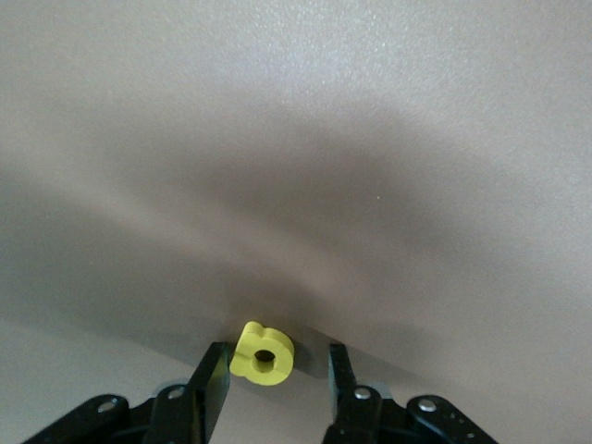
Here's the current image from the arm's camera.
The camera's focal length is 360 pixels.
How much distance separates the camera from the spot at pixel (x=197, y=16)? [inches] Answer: 4.5 inches
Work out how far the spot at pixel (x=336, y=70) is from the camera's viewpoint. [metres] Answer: 0.117 metres
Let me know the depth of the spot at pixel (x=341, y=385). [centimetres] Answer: 12.3 centimetres
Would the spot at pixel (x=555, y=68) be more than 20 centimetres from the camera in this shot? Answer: no
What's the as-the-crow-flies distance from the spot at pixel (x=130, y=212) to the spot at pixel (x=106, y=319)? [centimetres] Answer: 5.3 centimetres
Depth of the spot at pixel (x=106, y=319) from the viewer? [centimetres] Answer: 15.5 centimetres
